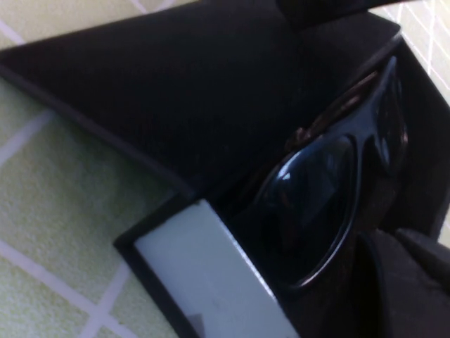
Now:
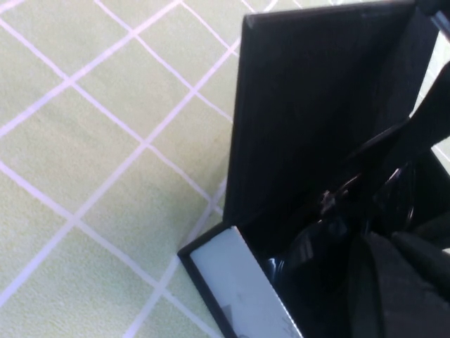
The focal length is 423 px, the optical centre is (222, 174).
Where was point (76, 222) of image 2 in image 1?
out of view
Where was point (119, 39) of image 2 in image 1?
out of view
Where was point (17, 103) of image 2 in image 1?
out of view
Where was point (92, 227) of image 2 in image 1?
out of view
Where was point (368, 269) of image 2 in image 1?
on the gripper
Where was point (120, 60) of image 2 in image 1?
out of view
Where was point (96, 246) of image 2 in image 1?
out of view
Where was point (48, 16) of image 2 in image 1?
out of view
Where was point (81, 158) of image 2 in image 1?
out of view
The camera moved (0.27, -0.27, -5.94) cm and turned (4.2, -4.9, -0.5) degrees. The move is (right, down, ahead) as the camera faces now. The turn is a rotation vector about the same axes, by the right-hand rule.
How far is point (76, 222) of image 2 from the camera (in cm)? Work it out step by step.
Match in image 1: out of view, so can't triangulate
Estimated depth ≈ 15.2 cm
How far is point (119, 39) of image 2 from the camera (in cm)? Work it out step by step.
Match in image 1: out of view, so can't triangulate
Estimated depth ≈ 20.1 cm
